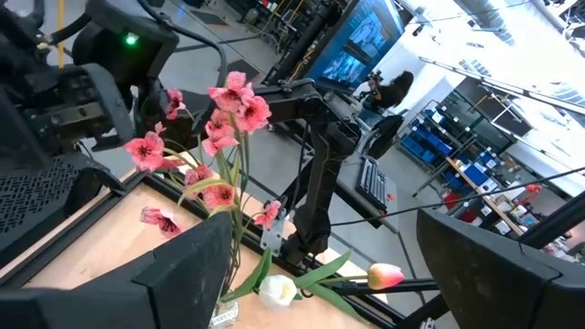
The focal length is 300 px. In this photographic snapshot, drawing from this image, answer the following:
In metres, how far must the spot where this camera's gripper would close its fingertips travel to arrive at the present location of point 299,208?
0.541

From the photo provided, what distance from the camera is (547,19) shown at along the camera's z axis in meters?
3.105

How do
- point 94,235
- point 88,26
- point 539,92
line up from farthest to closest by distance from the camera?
point 539,92 → point 94,235 → point 88,26

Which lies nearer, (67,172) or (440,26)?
(67,172)

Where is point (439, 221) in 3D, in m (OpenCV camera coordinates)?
(0.045, 0.017, 0.091)

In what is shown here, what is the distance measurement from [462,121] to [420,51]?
1.283 metres

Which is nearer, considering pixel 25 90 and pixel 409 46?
pixel 25 90

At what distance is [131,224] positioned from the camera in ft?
1.654

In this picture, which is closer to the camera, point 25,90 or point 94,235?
point 25,90

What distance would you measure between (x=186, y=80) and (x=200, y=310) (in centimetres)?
326.2

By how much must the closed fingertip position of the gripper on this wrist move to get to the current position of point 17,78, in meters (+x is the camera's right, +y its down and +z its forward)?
(-0.212, -0.084, 0.104)

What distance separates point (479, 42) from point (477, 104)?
90.3cm

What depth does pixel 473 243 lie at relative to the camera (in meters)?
0.076

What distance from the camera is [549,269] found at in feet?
0.200

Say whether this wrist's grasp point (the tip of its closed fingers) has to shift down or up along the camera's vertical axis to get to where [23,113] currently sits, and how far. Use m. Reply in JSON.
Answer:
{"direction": "up", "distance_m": 0.055}

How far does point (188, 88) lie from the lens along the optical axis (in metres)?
2.931

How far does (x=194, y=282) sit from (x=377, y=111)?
3.540 metres

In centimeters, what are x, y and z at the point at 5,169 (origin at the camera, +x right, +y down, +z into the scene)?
(-19.5, 0.2, 19.8)

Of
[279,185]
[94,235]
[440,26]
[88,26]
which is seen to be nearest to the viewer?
[88,26]

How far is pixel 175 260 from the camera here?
6.9 cm

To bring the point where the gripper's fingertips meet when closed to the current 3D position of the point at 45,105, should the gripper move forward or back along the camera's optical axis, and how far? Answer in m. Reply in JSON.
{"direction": "forward", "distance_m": 0.097}

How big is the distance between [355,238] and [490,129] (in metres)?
3.265

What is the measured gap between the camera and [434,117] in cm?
474.9

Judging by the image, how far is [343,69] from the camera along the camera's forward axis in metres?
1.212

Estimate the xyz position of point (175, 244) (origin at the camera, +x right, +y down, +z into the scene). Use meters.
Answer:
(-0.032, 0.020, 0.078)

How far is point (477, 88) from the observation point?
4493 millimetres

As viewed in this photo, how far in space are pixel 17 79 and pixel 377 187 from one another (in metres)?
1.192
